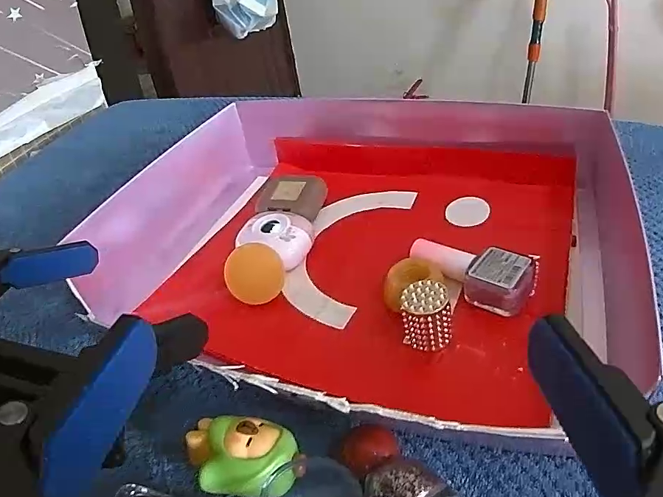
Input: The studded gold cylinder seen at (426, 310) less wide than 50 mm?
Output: Yes
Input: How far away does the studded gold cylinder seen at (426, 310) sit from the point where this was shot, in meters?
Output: The depth is 0.214 m.
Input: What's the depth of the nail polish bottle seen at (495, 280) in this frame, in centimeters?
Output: Somewhere near 23.1 cm.
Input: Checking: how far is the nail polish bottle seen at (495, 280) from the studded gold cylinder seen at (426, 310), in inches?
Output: The distance is about 1.8 in.
